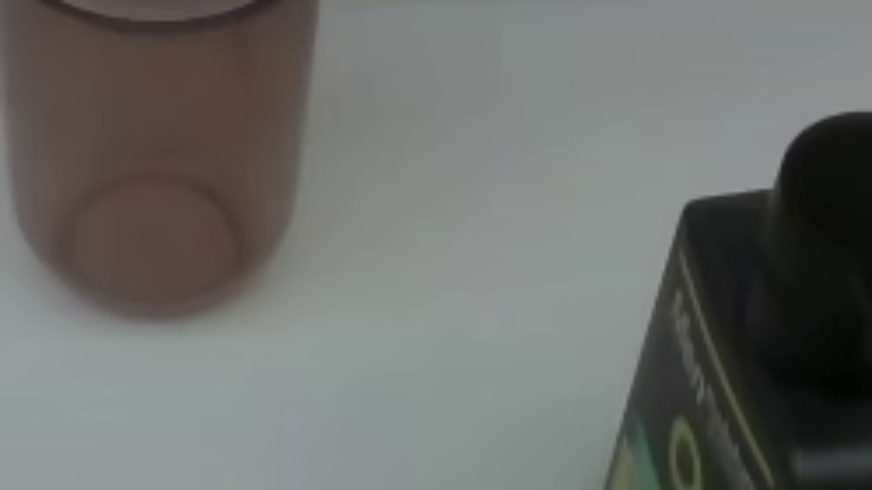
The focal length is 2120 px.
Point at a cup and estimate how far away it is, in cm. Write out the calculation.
Pixel: (148, 64)
Opposite edges: (2, 78), (311, 43)
Size in pixels = sqrt((311 - 2)^2 + (78 - 43)^2) = 311 px
Actual size: about 6.3 cm
Depth = focal length * actual size / size in pixels = 2120 * 6.3 / 311 = 42.9 cm
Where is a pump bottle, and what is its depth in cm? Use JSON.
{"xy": [803, 446], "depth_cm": 33.3}
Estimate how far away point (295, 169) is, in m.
0.472
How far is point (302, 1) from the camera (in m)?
0.416
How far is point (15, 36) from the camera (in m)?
0.414
